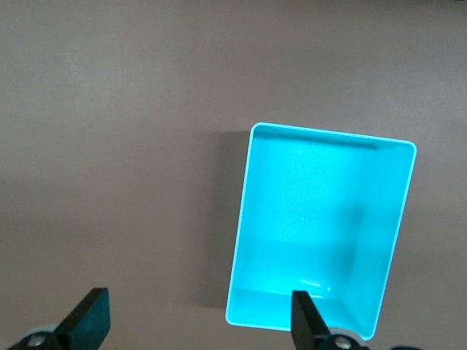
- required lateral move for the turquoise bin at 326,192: Right
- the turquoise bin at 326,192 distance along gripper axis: 15.6 inches
